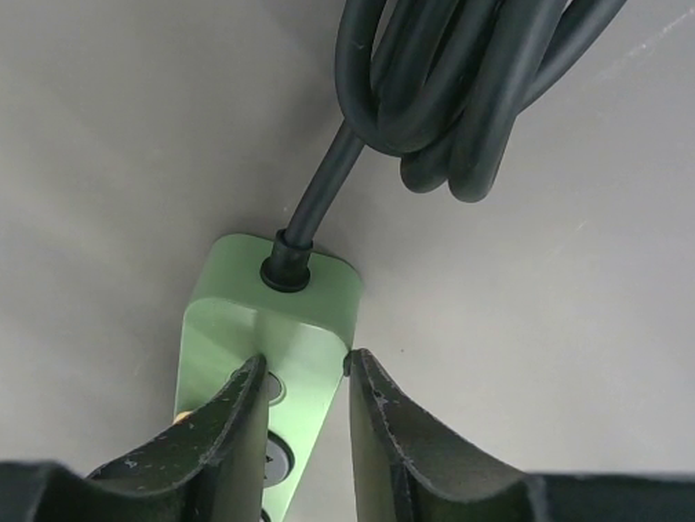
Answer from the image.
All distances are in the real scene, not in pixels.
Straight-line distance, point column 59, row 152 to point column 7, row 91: 1.8 cm.
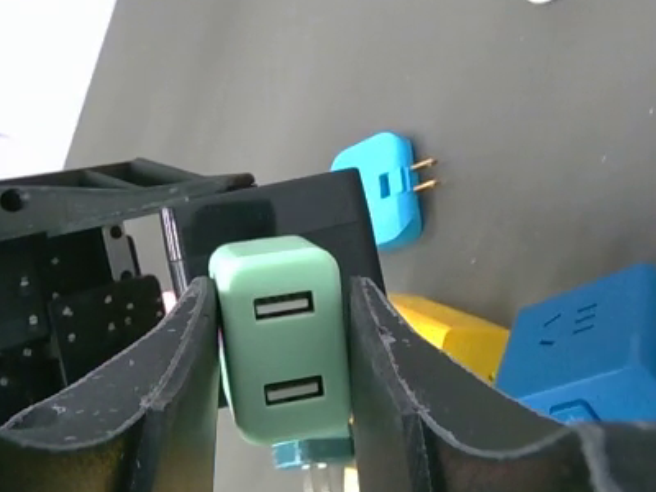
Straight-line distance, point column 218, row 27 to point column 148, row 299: 35.0 cm.
